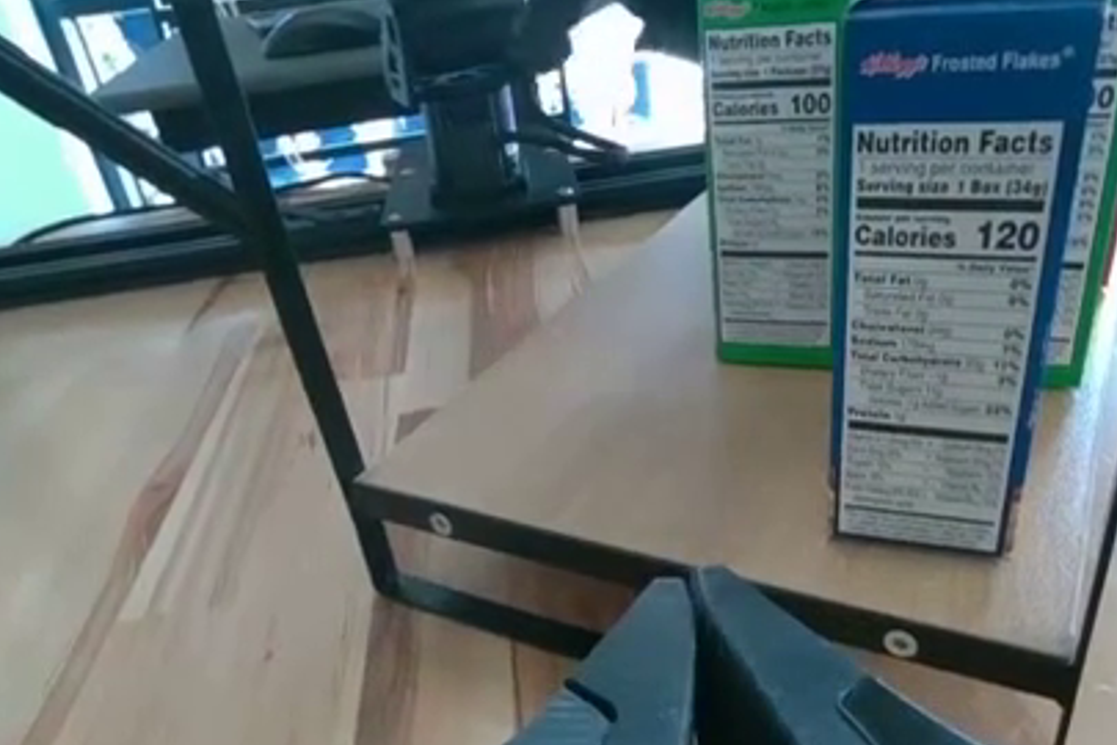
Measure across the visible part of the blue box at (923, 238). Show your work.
Real span ≈ 3.8 cm
Edge pixels: (850, 228), (1052, 257)
Apparent span = √((1052 − 850)² + (257 − 228)²) = 204 px
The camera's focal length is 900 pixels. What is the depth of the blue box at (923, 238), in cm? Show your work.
Depth = focal length × real span / apparent span = 900 × 3.8 / 204 = 16.8 cm
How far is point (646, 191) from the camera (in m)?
0.586
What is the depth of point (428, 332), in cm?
46.6
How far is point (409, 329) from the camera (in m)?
0.472
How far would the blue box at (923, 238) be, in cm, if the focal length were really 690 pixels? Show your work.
Depth = focal length × real span / apparent span = 690 × 3.8 / 204 = 12.9 cm
